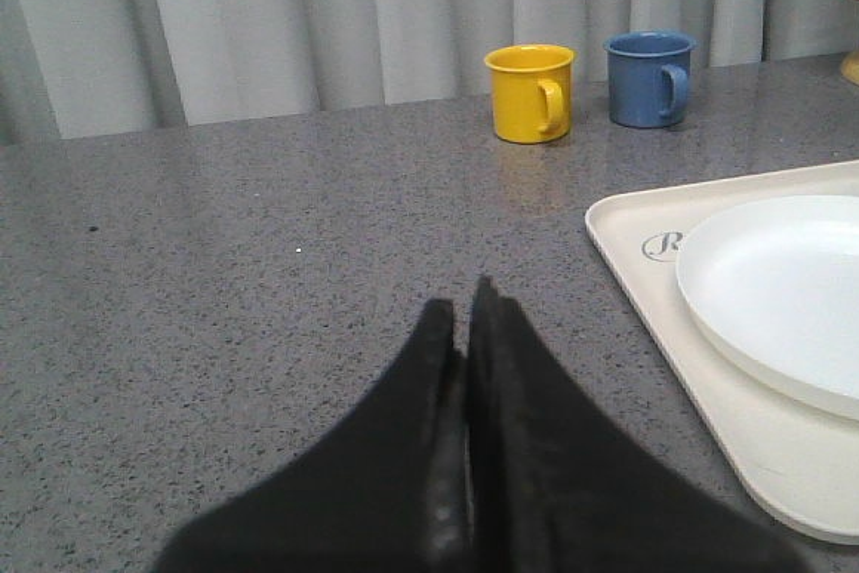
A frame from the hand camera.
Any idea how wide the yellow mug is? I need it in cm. 6.7 centimetres
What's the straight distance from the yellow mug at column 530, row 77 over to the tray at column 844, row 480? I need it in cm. 38.3 centimetres
